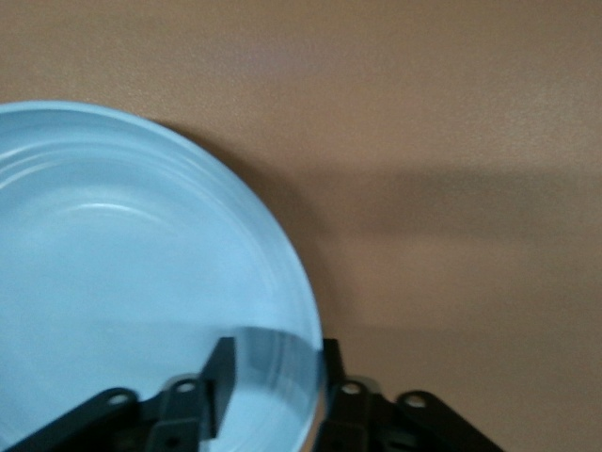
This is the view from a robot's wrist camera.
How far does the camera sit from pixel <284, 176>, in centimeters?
15.7

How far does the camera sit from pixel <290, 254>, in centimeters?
14.1

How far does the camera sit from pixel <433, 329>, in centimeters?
16.7

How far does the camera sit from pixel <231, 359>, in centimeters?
15.1

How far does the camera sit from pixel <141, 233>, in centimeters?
14.8

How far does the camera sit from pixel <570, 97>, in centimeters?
14.7

